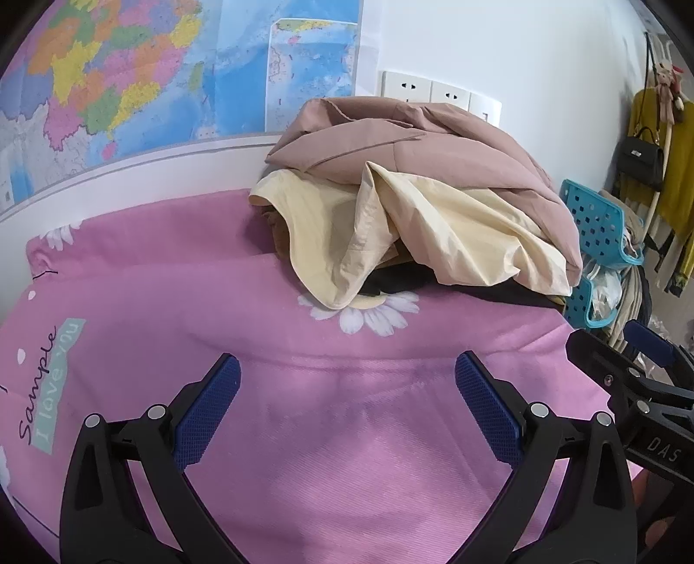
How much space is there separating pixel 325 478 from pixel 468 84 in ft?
1.84

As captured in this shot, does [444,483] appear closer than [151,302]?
Yes

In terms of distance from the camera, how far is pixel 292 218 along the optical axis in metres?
0.28

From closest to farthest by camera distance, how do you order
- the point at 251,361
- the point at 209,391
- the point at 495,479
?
the point at 209,391 → the point at 495,479 → the point at 251,361

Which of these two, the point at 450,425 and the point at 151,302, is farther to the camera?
the point at 151,302

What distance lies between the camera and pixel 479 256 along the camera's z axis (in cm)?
23.7

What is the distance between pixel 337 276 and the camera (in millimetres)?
270

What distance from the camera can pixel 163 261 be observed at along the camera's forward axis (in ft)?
1.16

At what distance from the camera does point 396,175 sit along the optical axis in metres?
0.23

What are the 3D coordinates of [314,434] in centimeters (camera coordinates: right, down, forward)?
(-2.3, 11.4, 17.5)

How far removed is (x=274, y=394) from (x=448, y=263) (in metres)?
0.19

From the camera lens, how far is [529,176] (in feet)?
0.82

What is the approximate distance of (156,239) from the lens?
344mm

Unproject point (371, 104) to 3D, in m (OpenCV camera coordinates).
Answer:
(0.033, -0.222, 0.287)

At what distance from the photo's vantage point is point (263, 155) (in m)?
0.36

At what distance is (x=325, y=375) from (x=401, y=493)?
118mm

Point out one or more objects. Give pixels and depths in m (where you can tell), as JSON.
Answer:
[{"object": "bare pink sheet", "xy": [330, 476], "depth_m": 0.148}, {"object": "teal label", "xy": [60, 385]}]

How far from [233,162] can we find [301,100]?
0.14 metres
